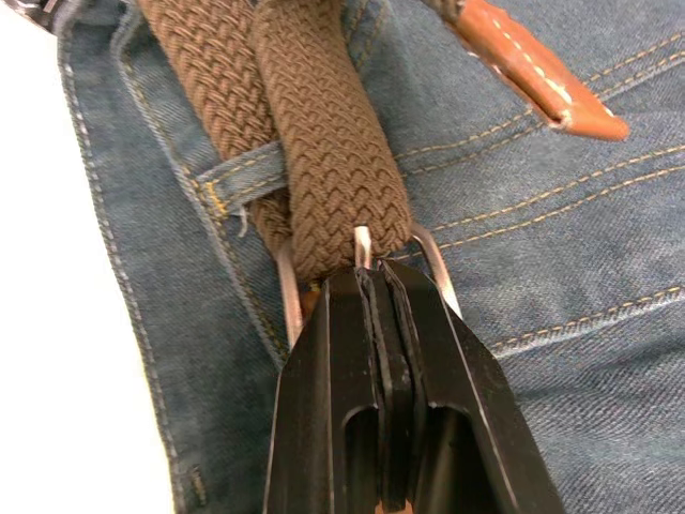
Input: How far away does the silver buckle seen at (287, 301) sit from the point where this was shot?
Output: 0.093 meters.
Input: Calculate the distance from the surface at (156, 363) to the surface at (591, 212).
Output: 0.123 meters.
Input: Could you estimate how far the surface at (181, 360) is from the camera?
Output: 0.106 meters.
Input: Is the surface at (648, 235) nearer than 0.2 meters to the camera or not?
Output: Yes.
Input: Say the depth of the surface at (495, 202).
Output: 0.119 meters.
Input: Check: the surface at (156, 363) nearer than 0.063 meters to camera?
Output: No.
